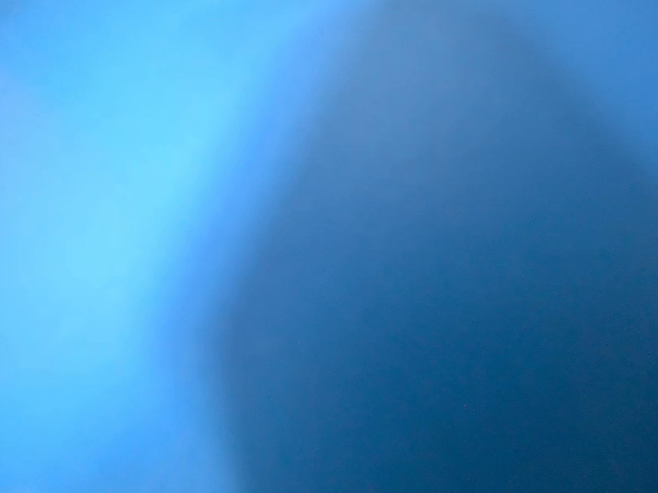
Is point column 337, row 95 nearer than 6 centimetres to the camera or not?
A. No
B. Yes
B. Yes
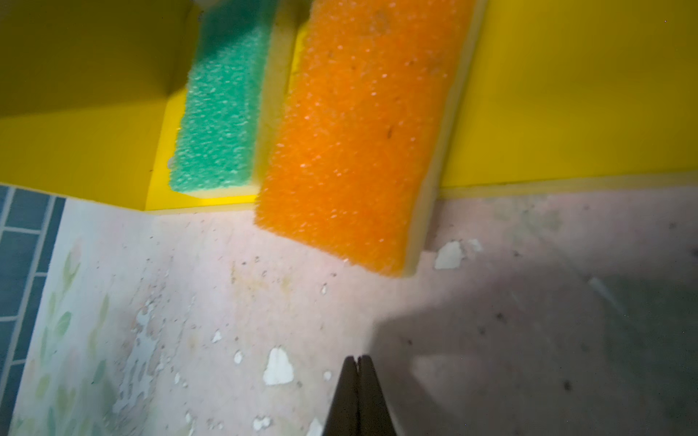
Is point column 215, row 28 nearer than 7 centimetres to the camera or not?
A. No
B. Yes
A. No
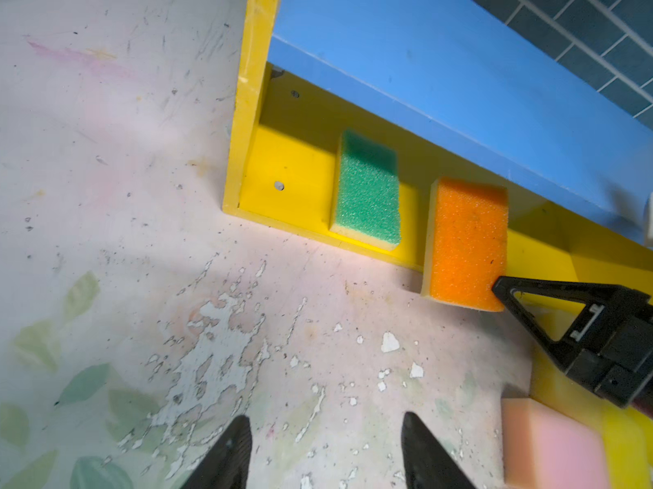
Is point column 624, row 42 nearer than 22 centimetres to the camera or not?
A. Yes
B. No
B. No
